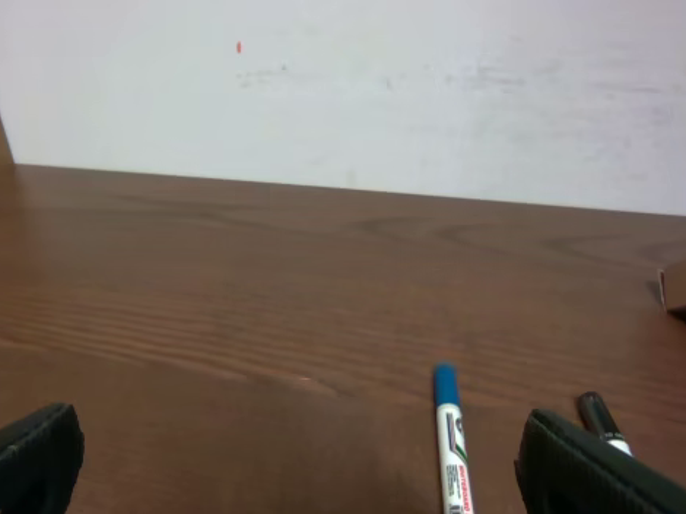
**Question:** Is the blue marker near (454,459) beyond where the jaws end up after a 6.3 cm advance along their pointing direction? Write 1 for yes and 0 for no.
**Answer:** 1

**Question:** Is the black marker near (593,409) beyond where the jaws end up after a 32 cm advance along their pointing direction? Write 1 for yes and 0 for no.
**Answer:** 0

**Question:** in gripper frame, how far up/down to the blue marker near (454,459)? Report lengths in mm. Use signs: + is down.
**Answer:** 140

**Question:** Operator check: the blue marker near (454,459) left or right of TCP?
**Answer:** right

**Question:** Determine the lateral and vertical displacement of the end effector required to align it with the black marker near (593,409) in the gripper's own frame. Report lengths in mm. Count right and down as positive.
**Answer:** 189, 143

